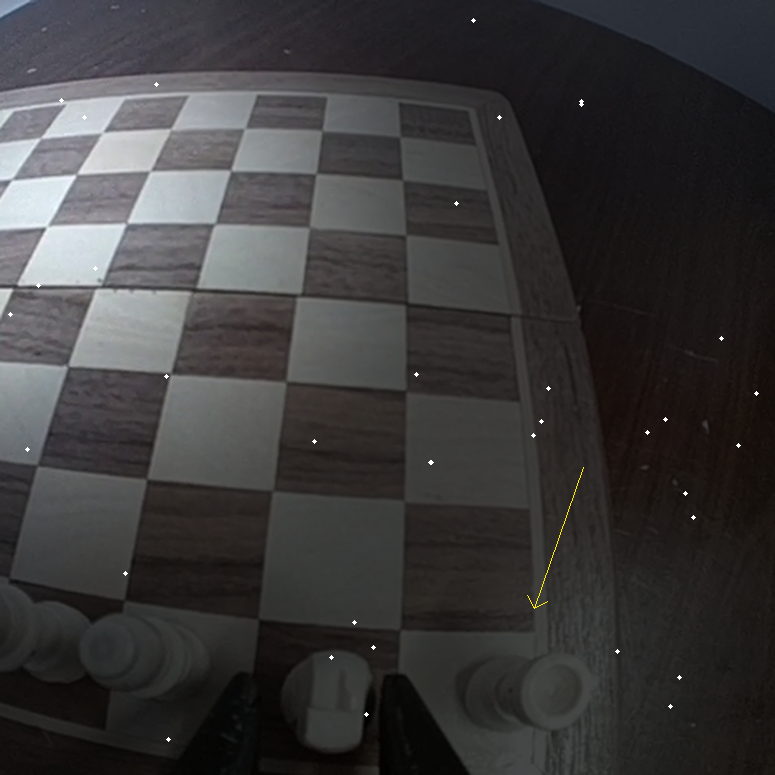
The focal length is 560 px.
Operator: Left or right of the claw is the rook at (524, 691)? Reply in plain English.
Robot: In the photo, the rook at (524, 691) is found to the right of the gripper.
